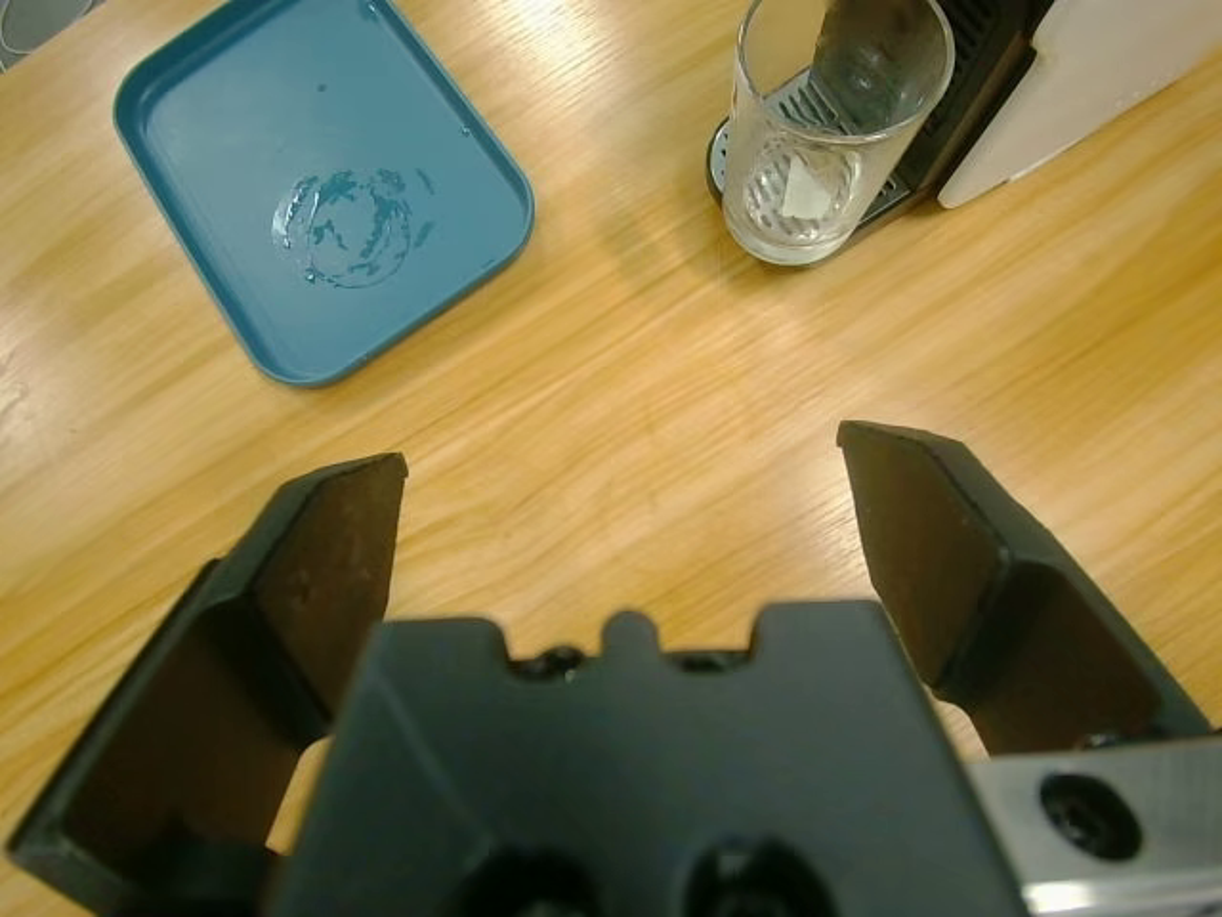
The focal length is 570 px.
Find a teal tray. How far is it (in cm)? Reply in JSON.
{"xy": [212, 268], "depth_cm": 30.6}
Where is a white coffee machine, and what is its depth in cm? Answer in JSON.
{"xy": [1089, 86], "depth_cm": 23.2}
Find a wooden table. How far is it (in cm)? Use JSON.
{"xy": [631, 365], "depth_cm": 29.1}
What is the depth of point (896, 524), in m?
0.100
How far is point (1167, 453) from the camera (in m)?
0.270
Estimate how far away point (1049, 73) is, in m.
0.202
